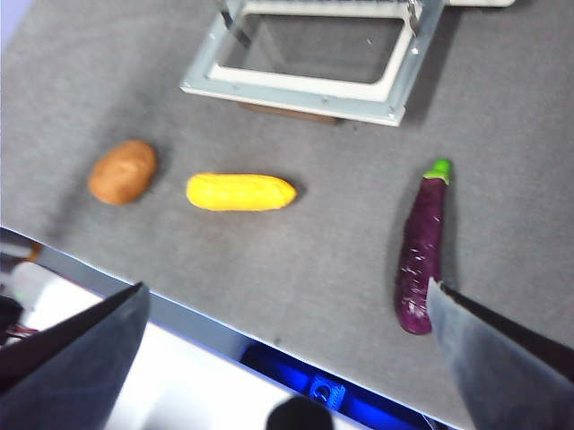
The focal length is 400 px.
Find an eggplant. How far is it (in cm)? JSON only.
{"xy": [421, 247], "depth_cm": 35.6}
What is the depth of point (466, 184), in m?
0.394
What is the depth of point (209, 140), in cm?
53.0
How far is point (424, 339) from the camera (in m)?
0.367
